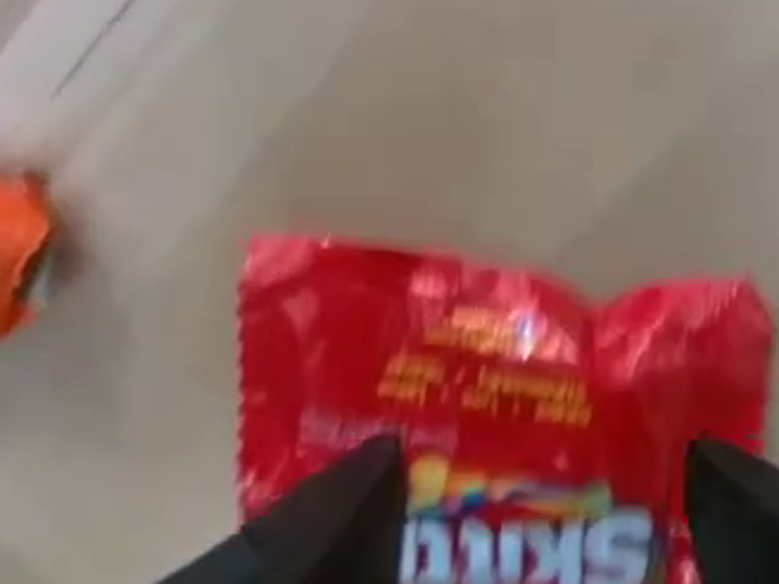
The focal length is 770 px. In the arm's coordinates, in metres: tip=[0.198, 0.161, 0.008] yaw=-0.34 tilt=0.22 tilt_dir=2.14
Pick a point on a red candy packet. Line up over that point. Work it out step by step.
Red candy packet: pixel (504, 371)
Spot straight below the gripper: (559, 461)
Error right in the image: about -0.008 m
Error up in the image: about 0.013 m
Image right, in the arm's axes = (cos(yaw), sin(yaw)) = (cos(-0.34), sin(-0.34)) = (0.943, -0.333)
Image up, in the arm's axes = (-sin(yaw), cos(yaw)) = (0.333, 0.943)
Move = error right * image right + error up * image up = -0.008 * (0.943, -0.333) + 0.013 * (0.333, 0.943) = (-0.003, 0.015) m
New position = tip + move = (0.198, 0.161) + (-0.003, 0.015) = (0.195, 0.176) m
Distance to move = sqrt((-0.003)^2 + 0.015^2) = 0.015 m
Lined up before the move (within 0.02 m)? 0.015 < 0.02, so yes
